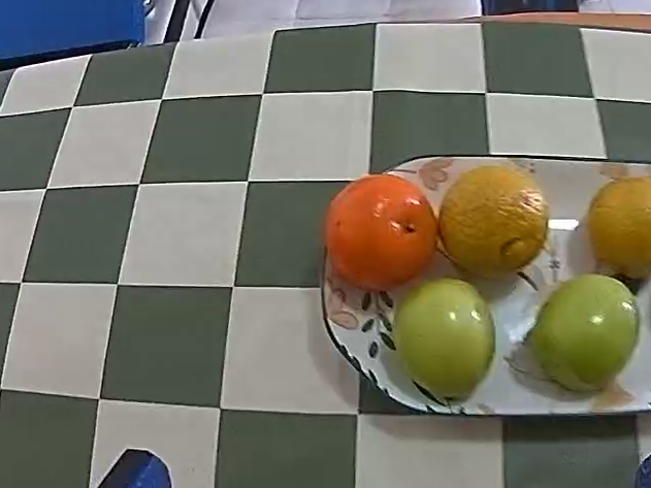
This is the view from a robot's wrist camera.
Confirm or deny: the tangerine seen at 380,222 is wider than 80 mm. Return a boolean.
False
Give the depth of the tangerine seen at 380,222 relative to the camera. Give it in millimetres. No need to be exact. Digits only.
324
